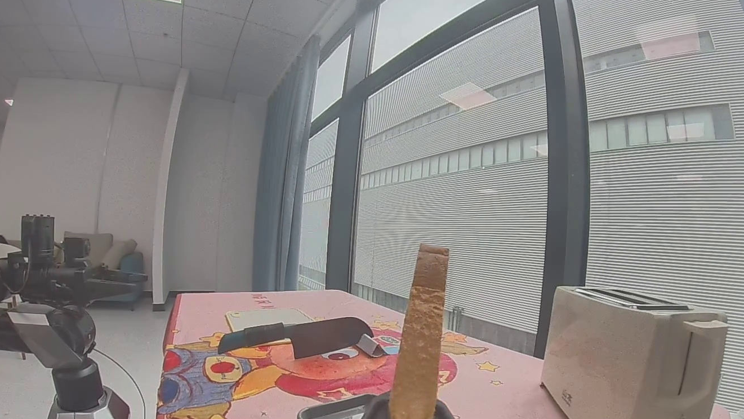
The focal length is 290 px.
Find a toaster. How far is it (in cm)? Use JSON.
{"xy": [633, 386], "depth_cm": 20.7}
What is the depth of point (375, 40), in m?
1.925
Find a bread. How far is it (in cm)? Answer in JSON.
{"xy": [420, 345], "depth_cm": 8.4}
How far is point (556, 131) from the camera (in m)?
0.761
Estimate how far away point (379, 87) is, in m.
1.749
